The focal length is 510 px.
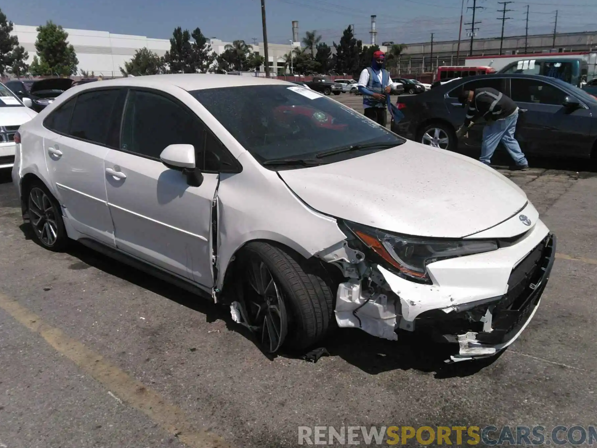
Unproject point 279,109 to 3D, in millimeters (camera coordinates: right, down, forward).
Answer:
(-130, -804, 3566)

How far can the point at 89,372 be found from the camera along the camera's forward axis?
294 centimetres

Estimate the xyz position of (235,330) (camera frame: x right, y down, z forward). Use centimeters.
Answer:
(-41, 70, 337)

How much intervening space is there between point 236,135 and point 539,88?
662 cm

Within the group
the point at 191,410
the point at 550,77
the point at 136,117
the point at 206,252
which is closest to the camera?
the point at 191,410

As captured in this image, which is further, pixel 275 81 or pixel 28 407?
pixel 275 81

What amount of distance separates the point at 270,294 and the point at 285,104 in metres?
1.48

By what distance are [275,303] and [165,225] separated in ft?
3.23

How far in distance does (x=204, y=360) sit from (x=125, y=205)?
1310 millimetres

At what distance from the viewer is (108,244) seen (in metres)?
4.01

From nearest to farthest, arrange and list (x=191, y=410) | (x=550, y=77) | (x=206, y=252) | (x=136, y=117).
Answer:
(x=191, y=410) < (x=206, y=252) < (x=136, y=117) < (x=550, y=77)

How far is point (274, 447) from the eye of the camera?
234cm

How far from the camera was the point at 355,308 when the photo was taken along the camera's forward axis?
2.60 meters

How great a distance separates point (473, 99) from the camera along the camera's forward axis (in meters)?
7.59

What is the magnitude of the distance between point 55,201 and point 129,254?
3.80 ft

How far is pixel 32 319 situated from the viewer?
360cm

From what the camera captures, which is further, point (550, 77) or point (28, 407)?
point (550, 77)

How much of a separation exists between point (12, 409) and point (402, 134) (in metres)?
7.83

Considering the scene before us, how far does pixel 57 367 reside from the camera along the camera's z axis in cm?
300

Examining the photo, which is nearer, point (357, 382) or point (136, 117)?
point (357, 382)

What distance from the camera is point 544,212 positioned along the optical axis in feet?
19.2

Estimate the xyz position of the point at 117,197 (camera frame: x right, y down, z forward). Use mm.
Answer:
(-1309, -190, 3699)

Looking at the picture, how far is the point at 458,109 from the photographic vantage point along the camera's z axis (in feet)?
28.0
